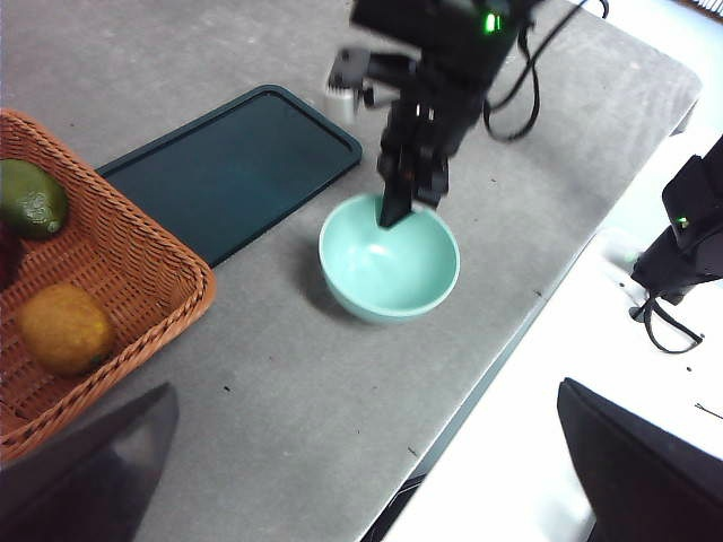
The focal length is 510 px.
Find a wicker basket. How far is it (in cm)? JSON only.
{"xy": [125, 265], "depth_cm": 44.3}
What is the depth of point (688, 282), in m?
0.510
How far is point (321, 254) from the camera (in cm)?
44.2
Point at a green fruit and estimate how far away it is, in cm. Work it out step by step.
Position in the image: (28, 198)
Opposite edges: (34, 164), (34, 239)
Size in the image = 239 - 164 = 75 px
Actual size ≈ 6.4 cm
Distance = focal length · actual size / size in the image = 510 · 6.4 / 75 = 43.5 cm
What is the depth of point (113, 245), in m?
0.442
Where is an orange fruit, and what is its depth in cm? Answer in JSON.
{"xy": [66, 328], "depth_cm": 36.5}
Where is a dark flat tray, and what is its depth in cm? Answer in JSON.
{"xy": [226, 164], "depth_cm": 55.4}
